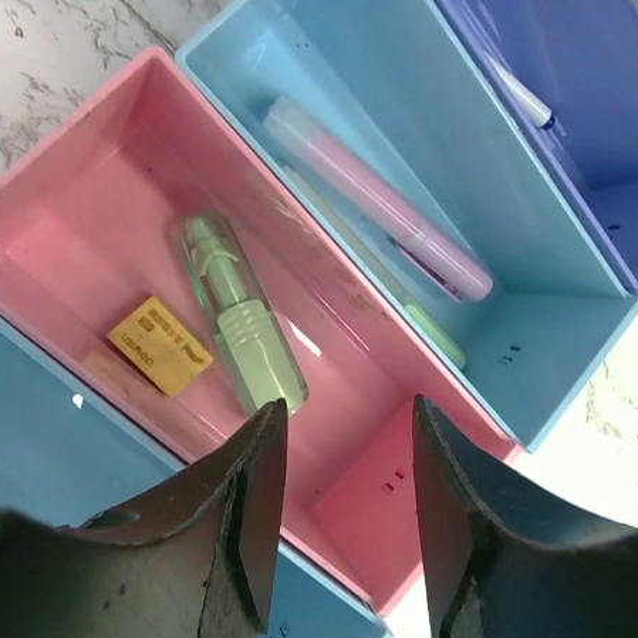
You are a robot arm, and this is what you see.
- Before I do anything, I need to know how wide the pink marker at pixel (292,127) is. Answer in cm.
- 1.5 centimeters
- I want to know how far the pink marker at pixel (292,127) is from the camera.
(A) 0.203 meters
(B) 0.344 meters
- A
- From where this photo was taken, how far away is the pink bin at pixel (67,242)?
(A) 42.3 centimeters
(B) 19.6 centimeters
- B
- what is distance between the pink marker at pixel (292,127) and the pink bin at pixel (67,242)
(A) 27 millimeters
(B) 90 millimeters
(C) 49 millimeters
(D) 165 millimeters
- B
